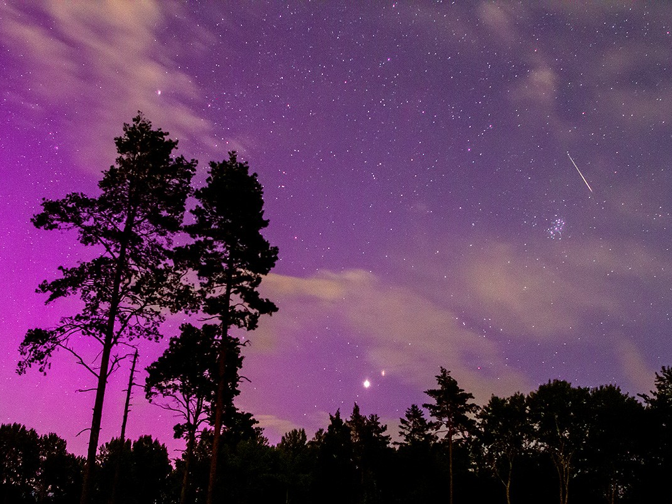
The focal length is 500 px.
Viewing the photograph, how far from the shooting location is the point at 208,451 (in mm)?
50159

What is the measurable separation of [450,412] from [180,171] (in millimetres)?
45769

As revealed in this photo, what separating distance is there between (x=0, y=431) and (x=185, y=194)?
73.7 metres

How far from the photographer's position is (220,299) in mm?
23552

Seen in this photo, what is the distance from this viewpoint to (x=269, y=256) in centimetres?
2509

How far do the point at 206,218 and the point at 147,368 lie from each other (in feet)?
45.9

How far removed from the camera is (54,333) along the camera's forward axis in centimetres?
1779

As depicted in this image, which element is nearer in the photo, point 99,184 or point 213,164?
point 99,184

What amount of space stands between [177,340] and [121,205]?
43.8ft

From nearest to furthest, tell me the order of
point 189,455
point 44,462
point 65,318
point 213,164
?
1. point 65,318
2. point 213,164
3. point 189,455
4. point 44,462

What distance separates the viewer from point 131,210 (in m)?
19.8

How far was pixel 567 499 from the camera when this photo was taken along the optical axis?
54.3m

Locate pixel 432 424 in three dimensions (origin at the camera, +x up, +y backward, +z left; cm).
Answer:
(-1943, -5559, -1089)

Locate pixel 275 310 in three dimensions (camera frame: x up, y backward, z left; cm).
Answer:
(-289, -2438, 297)

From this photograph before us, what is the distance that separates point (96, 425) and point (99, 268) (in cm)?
577

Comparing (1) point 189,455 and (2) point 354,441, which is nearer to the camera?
(1) point 189,455

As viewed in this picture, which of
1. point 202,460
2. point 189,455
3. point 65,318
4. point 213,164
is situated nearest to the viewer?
point 65,318

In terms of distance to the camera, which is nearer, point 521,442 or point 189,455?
point 189,455

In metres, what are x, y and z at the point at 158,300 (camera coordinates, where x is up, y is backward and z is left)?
(-1.90, -19.68, 7.02)

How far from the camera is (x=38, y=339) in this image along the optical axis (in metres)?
17.6

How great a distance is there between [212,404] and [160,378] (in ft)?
12.6

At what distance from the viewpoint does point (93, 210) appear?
62.3ft

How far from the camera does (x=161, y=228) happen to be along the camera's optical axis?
2012cm
